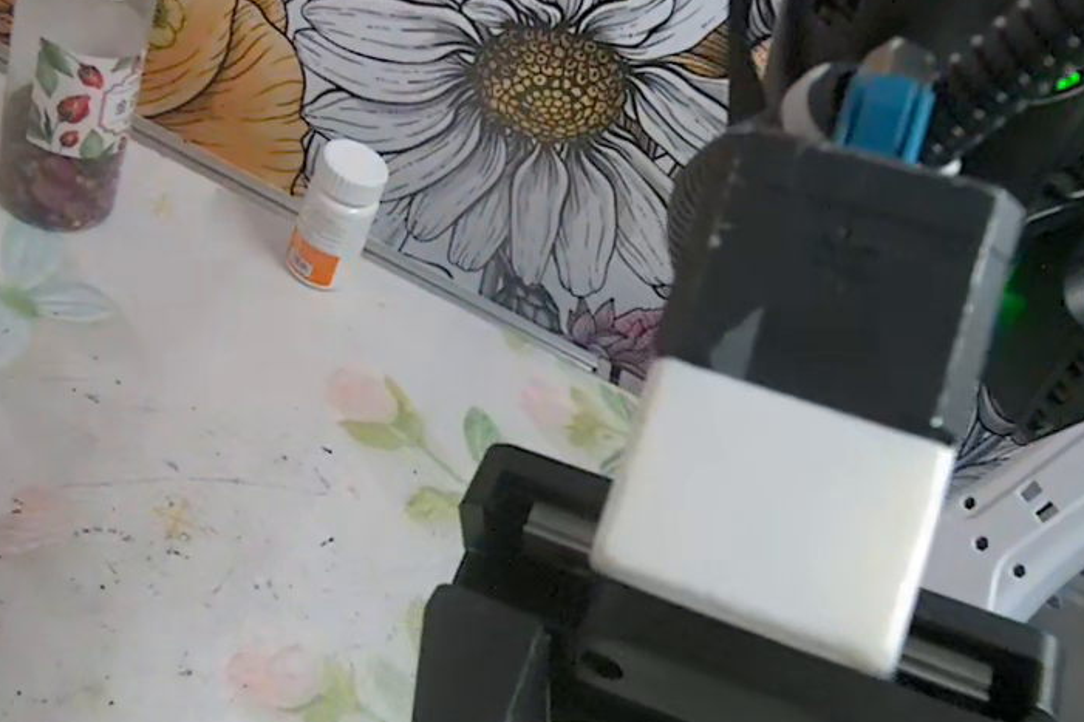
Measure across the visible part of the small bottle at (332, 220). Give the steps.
True size ≈ 9.1 cm
Opposite edges: (310, 287), (359, 144)
Size in the image = √((359 − 310)² + (287 − 144)²) = 151 px
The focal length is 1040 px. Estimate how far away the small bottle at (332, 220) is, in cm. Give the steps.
Depth = focal length × true size ÷ size in the image = 1040 × 9.1 ÷ 151 = 62.7 cm
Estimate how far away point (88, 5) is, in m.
0.518
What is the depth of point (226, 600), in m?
0.501
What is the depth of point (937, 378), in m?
0.099
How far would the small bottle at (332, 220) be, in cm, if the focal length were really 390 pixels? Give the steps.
Depth = focal length × true size ÷ size in the image = 390 × 9.1 ÷ 151 = 23.5 cm
